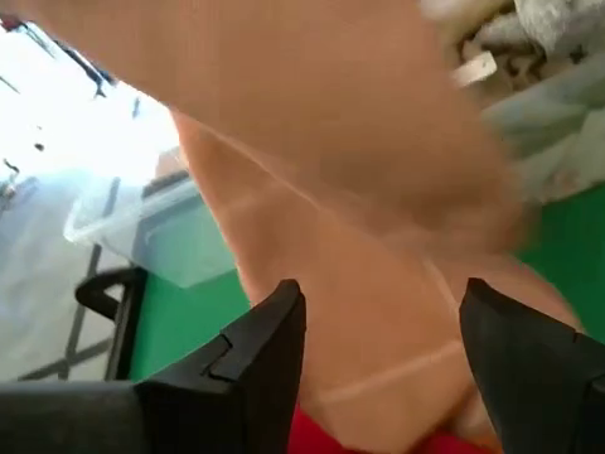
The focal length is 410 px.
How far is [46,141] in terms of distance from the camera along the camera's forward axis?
14.508 ft

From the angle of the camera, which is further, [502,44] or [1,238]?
[1,238]

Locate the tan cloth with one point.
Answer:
[353,189]

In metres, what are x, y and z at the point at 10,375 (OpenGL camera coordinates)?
(-1.523, -0.780, -2.282)

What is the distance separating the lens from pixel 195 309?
1.699 ft

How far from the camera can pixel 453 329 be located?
24.7 cm

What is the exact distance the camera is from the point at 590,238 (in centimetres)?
32.2

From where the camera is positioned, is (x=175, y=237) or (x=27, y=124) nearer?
(x=175, y=237)

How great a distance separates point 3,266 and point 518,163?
384.1 centimetres

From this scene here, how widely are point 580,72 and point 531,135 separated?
53 millimetres

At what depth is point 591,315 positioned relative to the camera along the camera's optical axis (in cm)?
28.8

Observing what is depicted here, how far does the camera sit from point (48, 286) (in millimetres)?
2707

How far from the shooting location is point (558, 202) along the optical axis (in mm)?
356

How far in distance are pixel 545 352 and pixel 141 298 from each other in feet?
1.920

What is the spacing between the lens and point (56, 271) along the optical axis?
9.135ft

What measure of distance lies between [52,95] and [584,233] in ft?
16.294

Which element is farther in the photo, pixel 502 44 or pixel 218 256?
pixel 218 256

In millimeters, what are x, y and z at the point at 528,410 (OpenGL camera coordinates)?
(41, -33, -69)
